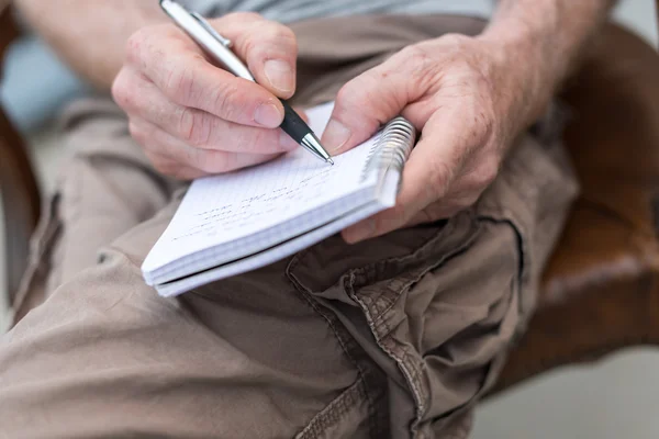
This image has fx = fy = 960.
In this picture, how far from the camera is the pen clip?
52.7 cm
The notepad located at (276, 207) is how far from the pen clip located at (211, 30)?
14.5 cm
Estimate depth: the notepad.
42.9 cm
